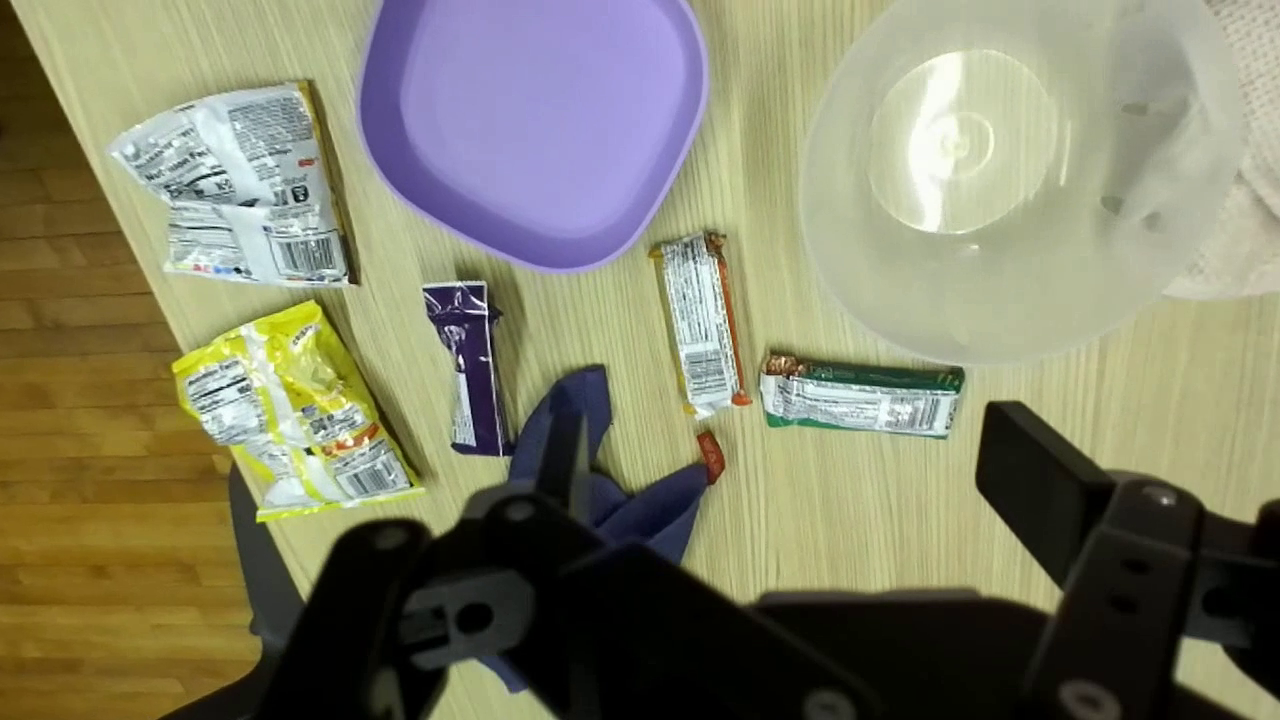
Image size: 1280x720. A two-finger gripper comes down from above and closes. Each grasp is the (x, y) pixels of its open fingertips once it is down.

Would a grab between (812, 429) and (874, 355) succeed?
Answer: Yes

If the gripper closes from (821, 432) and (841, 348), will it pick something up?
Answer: Yes

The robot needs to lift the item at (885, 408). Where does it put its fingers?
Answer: [[843, 435], [852, 344]]

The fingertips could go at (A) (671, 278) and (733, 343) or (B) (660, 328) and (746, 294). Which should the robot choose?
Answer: B

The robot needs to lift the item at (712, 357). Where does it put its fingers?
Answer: [[659, 334], [751, 318]]

